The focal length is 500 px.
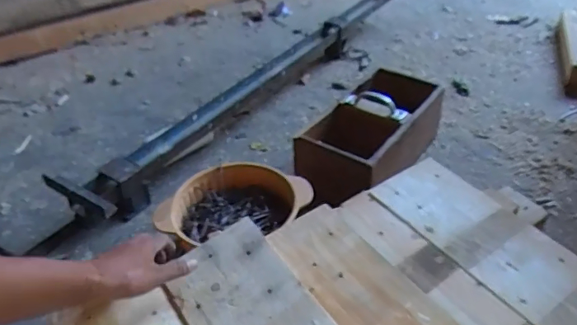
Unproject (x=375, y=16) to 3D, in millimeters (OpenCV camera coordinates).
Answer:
(314, -528, 1786)

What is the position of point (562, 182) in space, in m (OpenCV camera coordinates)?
(0.577, 0.043, 1.040)

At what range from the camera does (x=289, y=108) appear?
1.32 m

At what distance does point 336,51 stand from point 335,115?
53.1cm

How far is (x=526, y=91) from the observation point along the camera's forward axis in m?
1.33

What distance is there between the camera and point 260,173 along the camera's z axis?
3.051 ft

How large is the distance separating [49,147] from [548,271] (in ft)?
3.56

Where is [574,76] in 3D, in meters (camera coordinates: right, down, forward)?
(0.769, -0.231, 1.313)

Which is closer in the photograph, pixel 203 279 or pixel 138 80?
pixel 203 279

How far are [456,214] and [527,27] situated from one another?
1.26 metres

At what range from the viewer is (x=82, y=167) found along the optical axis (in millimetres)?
1155

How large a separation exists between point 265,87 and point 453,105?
497 mm

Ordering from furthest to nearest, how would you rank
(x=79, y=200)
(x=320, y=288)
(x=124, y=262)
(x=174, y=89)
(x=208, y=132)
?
(x=174, y=89) → (x=208, y=132) → (x=79, y=200) → (x=320, y=288) → (x=124, y=262)

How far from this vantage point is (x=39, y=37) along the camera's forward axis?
1665mm

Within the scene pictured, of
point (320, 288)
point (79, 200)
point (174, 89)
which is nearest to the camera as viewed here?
point (320, 288)

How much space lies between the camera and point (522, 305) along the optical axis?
0.60 meters

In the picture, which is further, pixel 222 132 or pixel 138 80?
pixel 138 80

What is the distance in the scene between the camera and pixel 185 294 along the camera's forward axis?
0.63 meters

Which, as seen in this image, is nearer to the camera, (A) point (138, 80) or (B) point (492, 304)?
(B) point (492, 304)

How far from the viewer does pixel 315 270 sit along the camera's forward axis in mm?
655

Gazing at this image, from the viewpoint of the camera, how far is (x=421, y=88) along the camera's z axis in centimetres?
104.0

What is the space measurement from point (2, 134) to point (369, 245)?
1.06 m

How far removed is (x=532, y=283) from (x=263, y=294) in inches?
13.15
